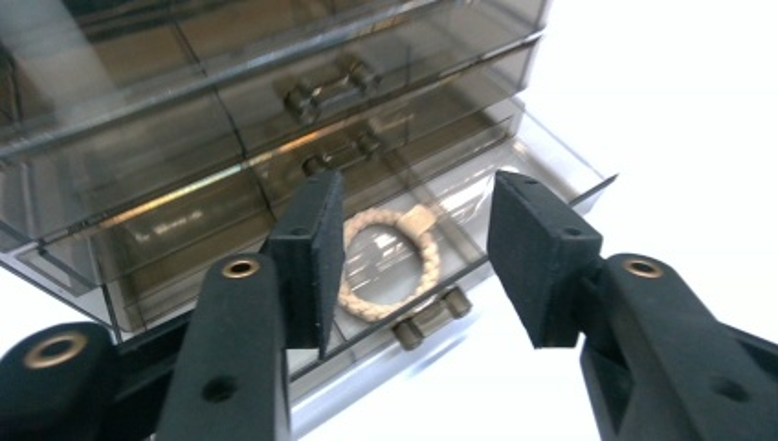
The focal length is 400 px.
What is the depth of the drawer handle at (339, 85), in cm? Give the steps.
Real size ≈ 3.3 cm
Edge pixels: (288, 110), (371, 70)
Apparent size = sqrt((371 - 288)^2 + (110 - 70)^2) = 92 px
Distance = focal length * real size / apparent size = 400 * 3.3 / 92 = 14.3 cm
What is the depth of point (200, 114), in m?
0.127
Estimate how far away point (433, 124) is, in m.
0.196
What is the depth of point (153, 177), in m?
0.133
